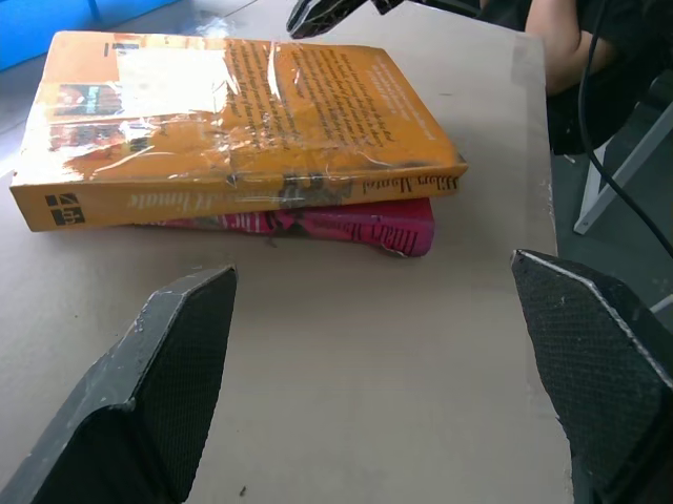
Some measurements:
<question>I'd like the distance from the camera to the surface at (236,171).</question>
<answer>196mm.</answer>
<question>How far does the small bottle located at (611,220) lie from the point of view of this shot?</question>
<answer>No small bottle visible.</answer>
<question>I need to know: is the pink book located at (347,225) over 300mm from the camera? Return a boolean.</question>
<answer>False</answer>
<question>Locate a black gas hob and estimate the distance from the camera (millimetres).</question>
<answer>No black gas hob in this image.</answer>
<question>If I'm looking through this camera, how far away is the surface at (101,28)?</question>
<answer>388mm.</answer>
